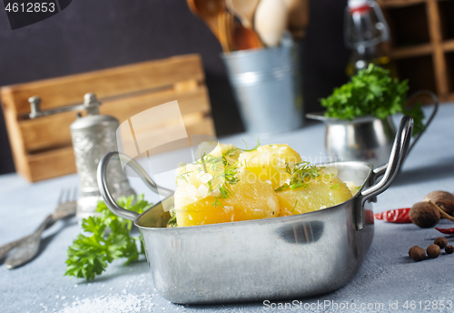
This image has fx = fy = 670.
<question>Length of the yellow potato chunk at 233,205?
A. 21.9 cm
B. 41.8 cm
C. 6.0 cm
D. 11.5 cm</question>
<answer>C. 6.0 cm</answer>
<question>Along whichever side is longest, how long is the parsley sprig at 372,97?
A. 22.6 cm
B. 13.8 cm
C. 8.4 cm
D. 37.1 cm</question>
<answer>C. 8.4 cm</answer>
<question>For a two-finger grasp, how wide is the metal bucket at 267,87?
A. 11.9 cm
B. 22.1 cm
C. 6.4 cm
D. 41.2 cm</question>
<answer>A. 11.9 cm</answer>
<question>What is the distance between the camera and the parsley sprig at 372,97?
A. 56.0 cm
B. 34.5 cm
C. 91.1 cm</question>
<answer>A. 56.0 cm</answer>
<question>Out of the stainless steel pot at 261,242 and the metal bucket at 267,87, which one is the farther away?
A. the stainless steel pot
B. the metal bucket</question>
<answer>B. the metal bucket</answer>
